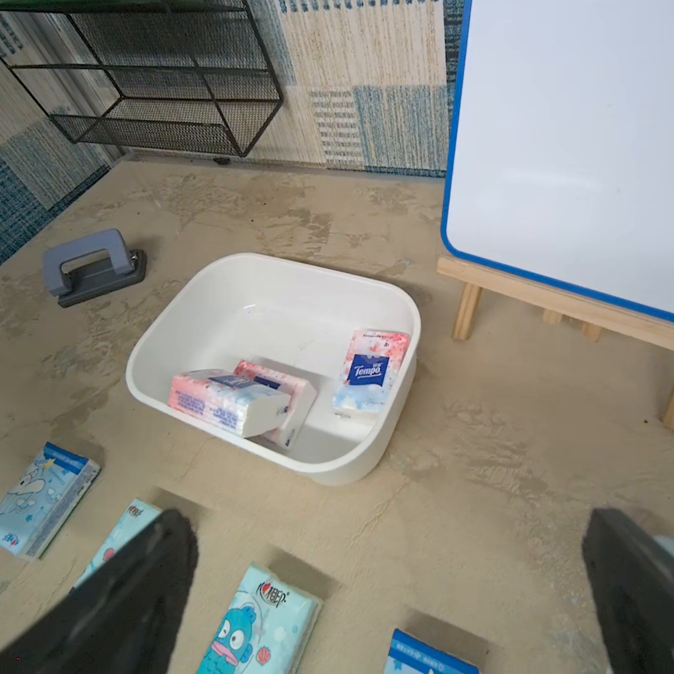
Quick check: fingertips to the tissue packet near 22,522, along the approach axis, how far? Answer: 0.159 meters
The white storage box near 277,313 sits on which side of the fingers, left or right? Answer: left
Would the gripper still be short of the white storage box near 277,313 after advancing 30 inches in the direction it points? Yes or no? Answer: no
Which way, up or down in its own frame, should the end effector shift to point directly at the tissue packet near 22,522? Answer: down
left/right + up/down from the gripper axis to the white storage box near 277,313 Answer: 0.126 meters left, 0.136 meters down
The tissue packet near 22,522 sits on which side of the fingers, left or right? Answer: left
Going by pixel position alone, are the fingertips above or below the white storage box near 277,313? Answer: below
